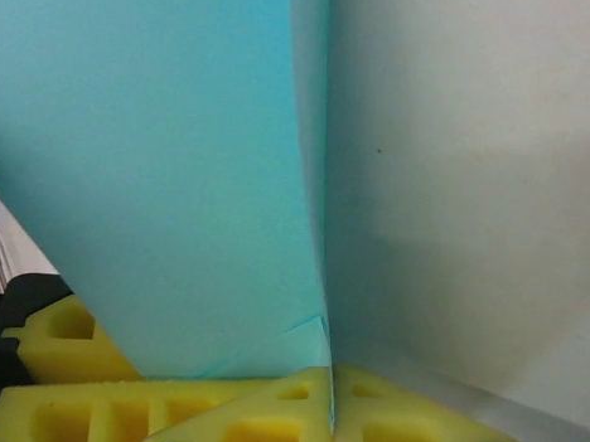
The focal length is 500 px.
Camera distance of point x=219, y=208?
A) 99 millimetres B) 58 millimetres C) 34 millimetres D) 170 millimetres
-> A
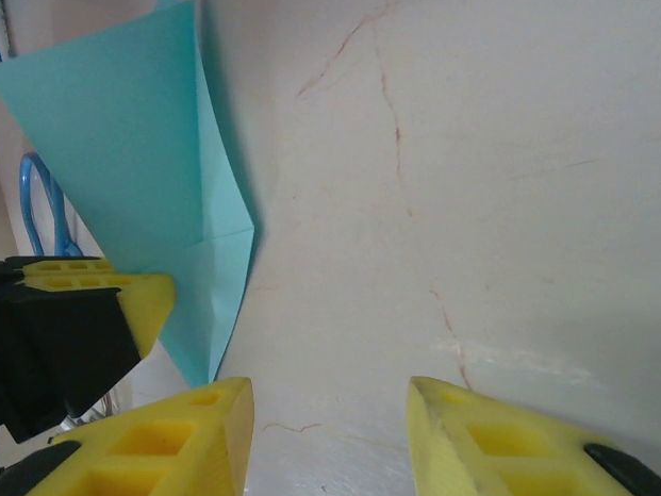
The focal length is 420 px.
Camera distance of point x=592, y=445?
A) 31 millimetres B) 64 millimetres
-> B
